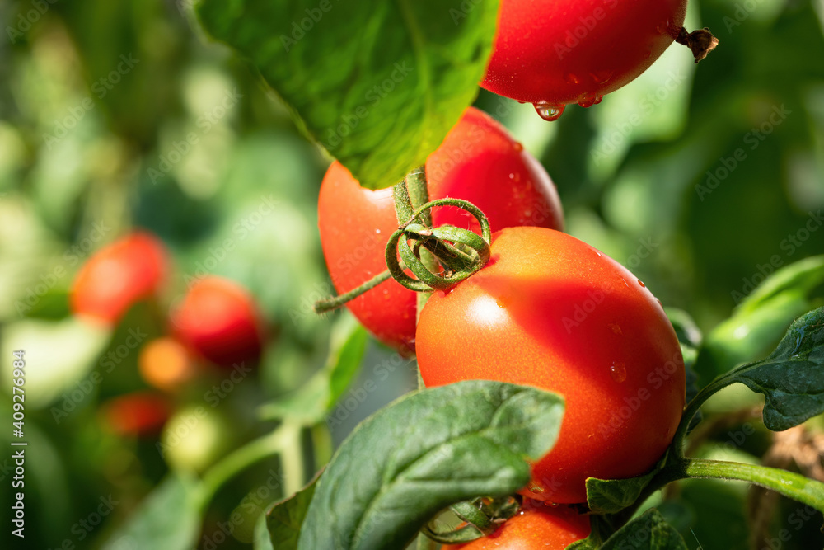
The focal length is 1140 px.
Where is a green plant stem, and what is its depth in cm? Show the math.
Location: (257, 455)
Edges: (202, 484), (299, 443)
Size in the image = sqrt((299 - 202)^2 + (484 - 443)^2) = 105 px
Physical size ≈ 3.2 cm
Depth = focal length * physical size / size in the image = 1140 * 3.2 / 105 = 34.7 cm
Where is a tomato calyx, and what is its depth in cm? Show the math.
Location: (427, 246)
Edges: (316, 312), (481, 211)
Size in the image = sqrt((481 - 316)^2 + (312 - 211)^2) = 193 px
Physical size ≈ 3.5 cm
Depth = focal length * physical size / size in the image = 1140 * 3.5 / 193 = 20.7 cm
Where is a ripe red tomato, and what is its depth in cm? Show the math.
Location: (565, 354)
Edges: (479, 272), (664, 450)
Size in the image = sqrt((664 - 479)^2 + (450 - 272)^2) = 257 px
Physical size ≈ 4.6 cm
Depth = focal length * physical size / size in the image = 1140 * 4.6 / 257 = 20.4 cm
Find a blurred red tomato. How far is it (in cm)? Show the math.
Location: (119, 277)
Edges: (74, 312), (162, 244)
Size in the image = sqrt((162 - 74)^2 + (312 - 244)^2) = 111 px
Physical size ≈ 4.9 cm
Depth = focal length * physical size / size in the image = 1140 * 4.9 / 111 = 50.3 cm
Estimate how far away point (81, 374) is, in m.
0.469
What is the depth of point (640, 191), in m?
0.428
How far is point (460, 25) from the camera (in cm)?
18.5
